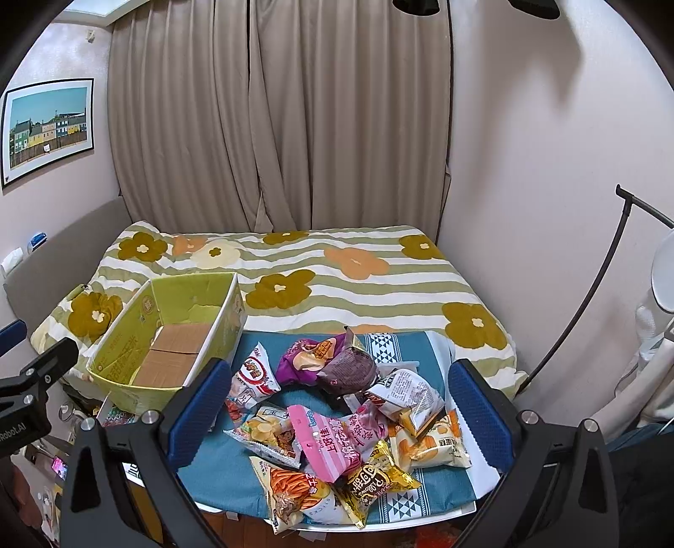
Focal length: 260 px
Q1. Measure the straight-line distance from the point at x=282, y=299 to the red-and-white bag at x=253, y=373. Measure in meters.
A1. Approximately 0.557 m.

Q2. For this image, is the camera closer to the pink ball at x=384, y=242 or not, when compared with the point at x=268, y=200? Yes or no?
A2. The camera can't see the pink ball from here.

Q3. From where this photo was taken, how far away is the point at x=266, y=483? Measure in meters.
A3. Its depth is about 0.237 m.

Q4. Where in the image can you see a teal cloth?
A4. x=236, y=464

Q5. Depth to the point at x=116, y=271, please. Measure in meters.
A5. I'd estimate 0.911 m.

